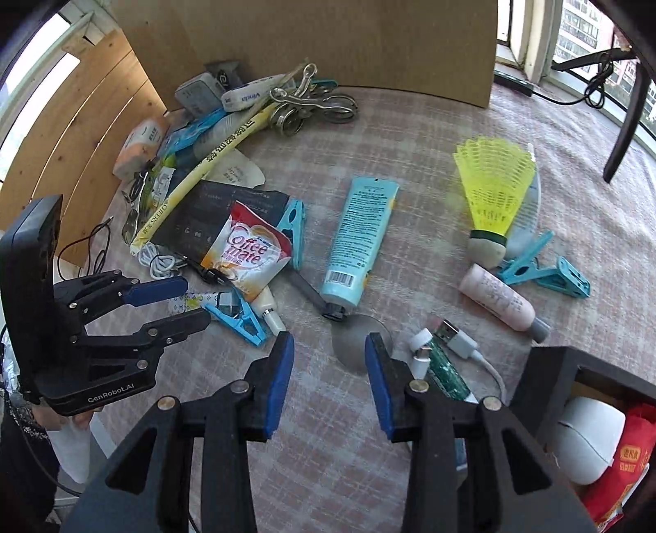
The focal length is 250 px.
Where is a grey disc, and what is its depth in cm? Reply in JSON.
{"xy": [349, 333], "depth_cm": 16.2}
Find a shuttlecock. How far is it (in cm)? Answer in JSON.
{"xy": [497, 171], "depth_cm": 12.0}
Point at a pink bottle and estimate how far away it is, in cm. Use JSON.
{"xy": [484, 287], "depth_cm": 12.8}
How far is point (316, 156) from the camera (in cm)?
21.0
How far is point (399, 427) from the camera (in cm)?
6.4
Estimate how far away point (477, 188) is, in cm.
13.5
